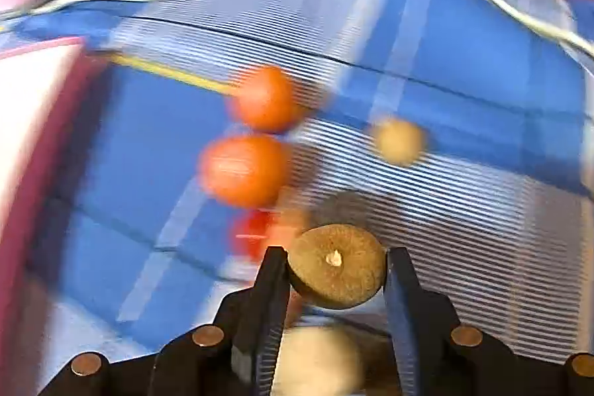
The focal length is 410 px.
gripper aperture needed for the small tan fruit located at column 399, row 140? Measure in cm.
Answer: 3.1 cm
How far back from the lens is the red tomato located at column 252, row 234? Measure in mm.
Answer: 173 mm
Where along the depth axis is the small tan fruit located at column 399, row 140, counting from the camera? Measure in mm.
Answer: 208 mm
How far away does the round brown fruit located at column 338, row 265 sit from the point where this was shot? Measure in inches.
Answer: 4.8 in
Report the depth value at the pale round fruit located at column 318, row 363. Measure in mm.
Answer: 135 mm
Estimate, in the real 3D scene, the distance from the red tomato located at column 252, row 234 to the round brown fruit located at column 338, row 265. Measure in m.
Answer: 0.064 m
